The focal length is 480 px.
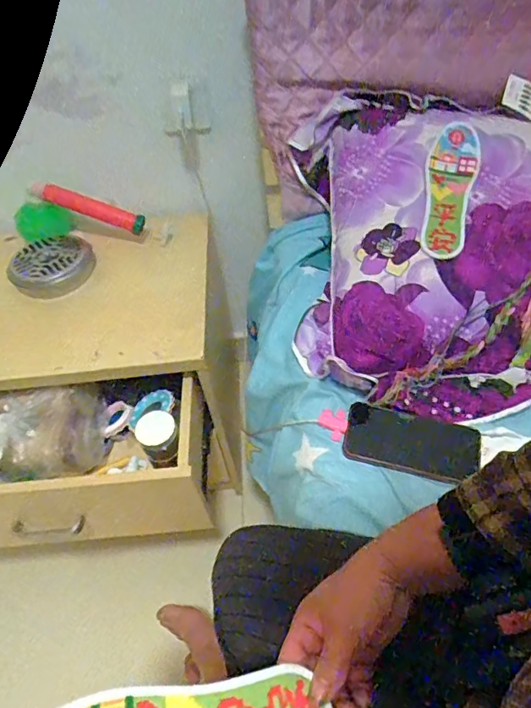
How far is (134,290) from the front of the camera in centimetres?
83.5

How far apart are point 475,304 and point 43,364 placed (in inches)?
24.92

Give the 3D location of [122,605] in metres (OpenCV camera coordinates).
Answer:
(-0.349, 0.612, 1.174)

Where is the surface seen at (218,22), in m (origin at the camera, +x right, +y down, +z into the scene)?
(-0.068, -0.478, 0.695)

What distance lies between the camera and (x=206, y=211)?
919 mm

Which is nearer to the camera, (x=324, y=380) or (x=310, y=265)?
(x=324, y=380)

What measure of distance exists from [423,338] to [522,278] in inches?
5.64

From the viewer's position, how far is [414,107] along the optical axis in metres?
0.732

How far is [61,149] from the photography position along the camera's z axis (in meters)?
0.870

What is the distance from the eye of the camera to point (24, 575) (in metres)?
1.091

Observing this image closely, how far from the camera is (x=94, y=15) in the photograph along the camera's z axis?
2.427 feet

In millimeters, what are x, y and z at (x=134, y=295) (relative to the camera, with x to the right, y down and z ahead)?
(-224, -101, 826)

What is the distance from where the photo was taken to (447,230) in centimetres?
63.3

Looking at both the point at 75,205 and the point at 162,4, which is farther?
the point at 75,205

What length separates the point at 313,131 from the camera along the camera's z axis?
2.478 ft

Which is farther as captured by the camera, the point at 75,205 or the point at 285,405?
the point at 75,205

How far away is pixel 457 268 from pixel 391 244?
0.292ft

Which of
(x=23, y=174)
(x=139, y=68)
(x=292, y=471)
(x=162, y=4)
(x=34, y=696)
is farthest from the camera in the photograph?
(x=34, y=696)

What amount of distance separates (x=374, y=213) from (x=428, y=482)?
0.365 metres

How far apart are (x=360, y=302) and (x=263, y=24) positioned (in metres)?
0.424

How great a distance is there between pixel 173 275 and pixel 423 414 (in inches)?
18.55

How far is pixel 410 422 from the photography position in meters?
0.600

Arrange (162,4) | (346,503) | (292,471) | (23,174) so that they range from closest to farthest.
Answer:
(346,503)
(292,471)
(162,4)
(23,174)
